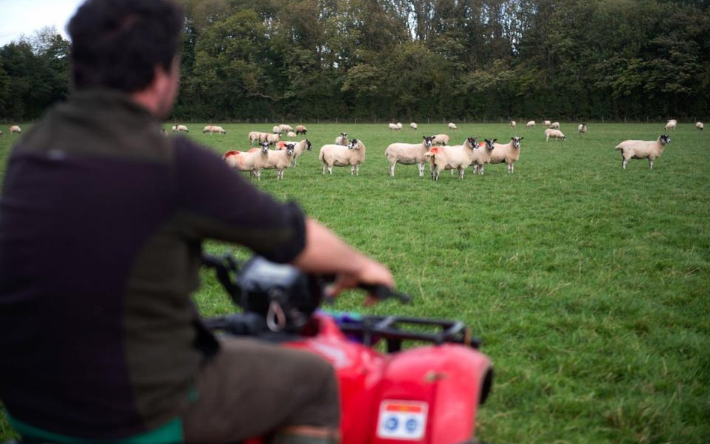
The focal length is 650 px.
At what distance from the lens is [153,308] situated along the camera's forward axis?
176 centimetres

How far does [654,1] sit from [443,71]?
82.0 ft

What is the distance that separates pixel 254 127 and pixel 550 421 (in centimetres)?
6164

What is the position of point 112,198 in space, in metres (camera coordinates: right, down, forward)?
(-0.62, -0.06, 1.67)

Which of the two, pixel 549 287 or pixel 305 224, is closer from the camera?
pixel 305 224

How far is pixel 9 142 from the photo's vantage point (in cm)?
3691

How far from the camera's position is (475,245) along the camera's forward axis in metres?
9.60

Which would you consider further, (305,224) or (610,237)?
(610,237)

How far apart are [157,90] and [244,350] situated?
2.76ft

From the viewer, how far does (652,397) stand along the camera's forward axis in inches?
179

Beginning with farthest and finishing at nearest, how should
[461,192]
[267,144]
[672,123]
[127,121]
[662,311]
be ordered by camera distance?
[672,123], [267,144], [461,192], [662,311], [127,121]

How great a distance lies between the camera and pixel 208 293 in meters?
7.14

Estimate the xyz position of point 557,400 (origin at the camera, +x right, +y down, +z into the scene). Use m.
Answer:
(1.40, 1.24, 4.48)

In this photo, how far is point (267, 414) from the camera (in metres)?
2.00

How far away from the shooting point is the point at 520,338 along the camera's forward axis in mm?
5758

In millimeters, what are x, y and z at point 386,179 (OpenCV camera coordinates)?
(920, -1263, 19203)

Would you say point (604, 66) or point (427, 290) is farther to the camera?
point (604, 66)

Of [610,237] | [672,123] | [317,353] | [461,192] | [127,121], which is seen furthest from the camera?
[672,123]

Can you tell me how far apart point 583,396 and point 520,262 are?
399 centimetres

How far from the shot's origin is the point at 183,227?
1.76 m

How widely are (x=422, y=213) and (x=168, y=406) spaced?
1107 centimetres

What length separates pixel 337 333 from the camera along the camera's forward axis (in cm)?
246

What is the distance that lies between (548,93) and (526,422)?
74.0 m
